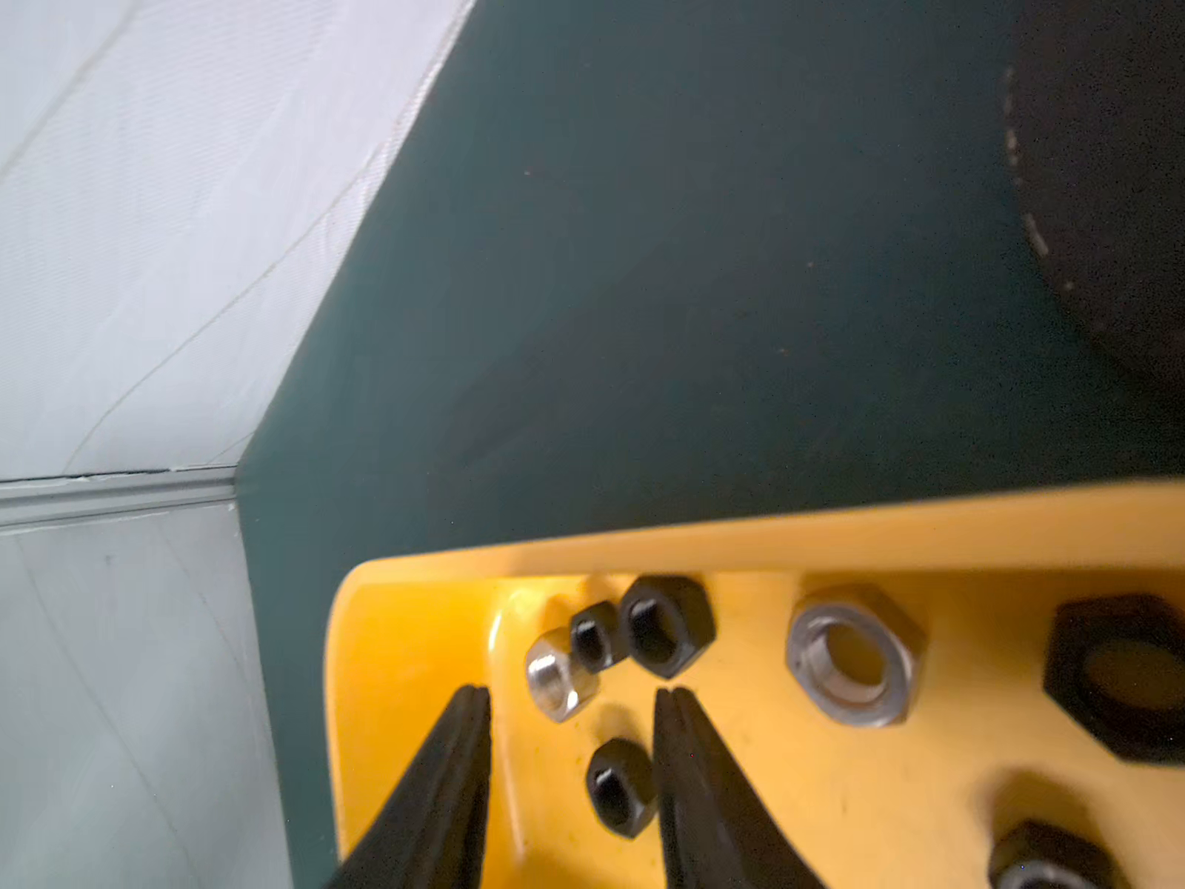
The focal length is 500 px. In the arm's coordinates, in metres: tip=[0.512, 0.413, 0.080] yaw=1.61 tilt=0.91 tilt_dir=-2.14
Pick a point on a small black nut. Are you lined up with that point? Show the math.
Small black nut: at (618, 784)
Where the gripper would land if it went straight down: (682, 656)
Gap right in the picture ≈ -0.025 m
Gap up in the picture ≈ -0.043 m
Picture right, in the arm's axes = (cos(yaw), sin(yaw)) = (cos(1.61), sin(1.61)) = (-0.039, 0.999)
Picture up, in the arm's axes = (-sin(yaw), cos(yaw)) = (-0.999, -0.039)
Move = gap right × picture right + gap up × picture up = -0.025 × (-0.039, 0.999) + (-0.043) × (-0.999, -0.039) = (0.044, -0.023) m
Target = tip + move = (0.512, 0.413) + (0.044, -0.023) = (0.556, 0.390) m
Distance to move = √(0.044² + (-0.023)²) = 0.050 m
Lined up (within 0.02 m)? 0.050 ≥ 0.02, so no
